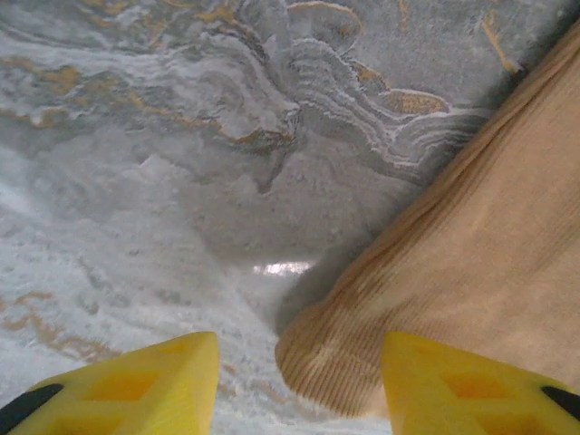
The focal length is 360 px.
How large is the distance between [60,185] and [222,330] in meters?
0.060

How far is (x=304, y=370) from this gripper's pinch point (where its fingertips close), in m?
0.011

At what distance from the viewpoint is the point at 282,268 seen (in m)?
0.101

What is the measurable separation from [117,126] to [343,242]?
6.4 centimetres

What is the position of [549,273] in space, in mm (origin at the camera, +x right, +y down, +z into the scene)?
(76, 16, 104)

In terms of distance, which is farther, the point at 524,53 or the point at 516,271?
the point at 516,271

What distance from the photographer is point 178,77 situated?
0.264 ft

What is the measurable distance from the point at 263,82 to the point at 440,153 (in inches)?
1.87

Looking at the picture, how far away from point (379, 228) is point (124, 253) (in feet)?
0.231

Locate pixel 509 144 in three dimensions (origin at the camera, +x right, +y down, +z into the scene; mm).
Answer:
(52, -18, 85)

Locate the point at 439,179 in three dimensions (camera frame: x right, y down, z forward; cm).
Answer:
(3.7, -1.0, 9.1)

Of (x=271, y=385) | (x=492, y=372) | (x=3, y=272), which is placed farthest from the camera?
(x=271, y=385)

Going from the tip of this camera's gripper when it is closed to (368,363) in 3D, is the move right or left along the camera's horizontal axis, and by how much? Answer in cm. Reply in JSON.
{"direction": "right", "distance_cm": 2.0}

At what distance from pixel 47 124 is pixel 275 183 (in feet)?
0.184

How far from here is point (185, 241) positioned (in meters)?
0.097

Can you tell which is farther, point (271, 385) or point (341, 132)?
point (271, 385)

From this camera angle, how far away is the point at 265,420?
0.126 metres

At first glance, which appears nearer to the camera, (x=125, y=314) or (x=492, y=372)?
(x=492, y=372)

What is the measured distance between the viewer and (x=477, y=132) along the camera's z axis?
0.087 metres

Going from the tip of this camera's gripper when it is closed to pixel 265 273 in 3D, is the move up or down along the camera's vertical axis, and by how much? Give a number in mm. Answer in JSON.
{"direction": "up", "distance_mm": 19}

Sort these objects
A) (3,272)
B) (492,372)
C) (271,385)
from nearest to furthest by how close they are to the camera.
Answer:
(492,372) → (3,272) → (271,385)

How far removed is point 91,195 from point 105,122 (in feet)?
0.064

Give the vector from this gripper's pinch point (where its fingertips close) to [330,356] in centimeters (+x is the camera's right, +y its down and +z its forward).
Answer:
(0.9, 0.4, 0.8)

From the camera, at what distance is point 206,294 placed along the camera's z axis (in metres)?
0.104

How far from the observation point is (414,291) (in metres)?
0.102

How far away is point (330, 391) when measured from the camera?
0.101 meters

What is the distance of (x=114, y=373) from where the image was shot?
0.070 metres
